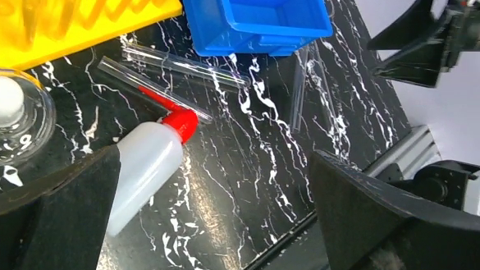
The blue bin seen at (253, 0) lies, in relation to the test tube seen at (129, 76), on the right side of it in the image.
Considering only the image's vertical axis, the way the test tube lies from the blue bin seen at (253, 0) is down.
